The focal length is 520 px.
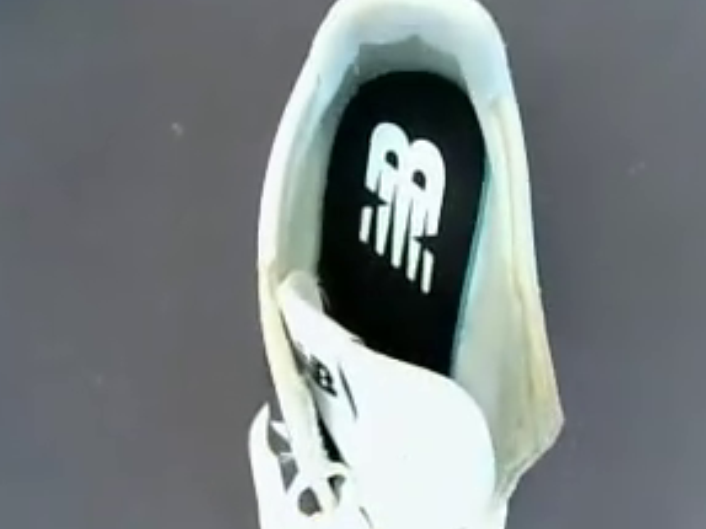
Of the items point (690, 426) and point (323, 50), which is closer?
point (323, 50)

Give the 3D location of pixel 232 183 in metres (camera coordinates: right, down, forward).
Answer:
(-0.055, -0.038, 0.232)

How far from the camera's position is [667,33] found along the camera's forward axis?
0.219 meters

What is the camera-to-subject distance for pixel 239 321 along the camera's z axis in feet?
0.766

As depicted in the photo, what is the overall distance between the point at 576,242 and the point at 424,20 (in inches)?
5.80

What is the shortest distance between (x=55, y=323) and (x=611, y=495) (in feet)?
1.003

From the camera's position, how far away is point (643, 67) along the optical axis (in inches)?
8.67

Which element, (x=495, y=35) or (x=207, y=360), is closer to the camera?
(x=495, y=35)

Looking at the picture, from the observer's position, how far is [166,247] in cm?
23.4

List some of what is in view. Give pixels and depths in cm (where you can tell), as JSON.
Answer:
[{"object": "flat black insole", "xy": [402, 215], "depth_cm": 18.8}, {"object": "white padded tongue", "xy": [394, 439]}]

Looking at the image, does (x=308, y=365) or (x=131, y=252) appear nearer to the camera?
(x=308, y=365)

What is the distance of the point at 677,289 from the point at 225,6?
264 millimetres

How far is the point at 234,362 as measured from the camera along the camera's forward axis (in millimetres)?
234

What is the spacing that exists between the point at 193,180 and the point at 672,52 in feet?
0.811

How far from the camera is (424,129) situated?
18.1 centimetres

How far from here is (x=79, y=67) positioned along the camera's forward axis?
23.4cm

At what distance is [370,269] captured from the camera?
193mm

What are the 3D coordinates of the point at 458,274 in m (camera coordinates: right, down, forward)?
(0.038, 0.003, 0.184)
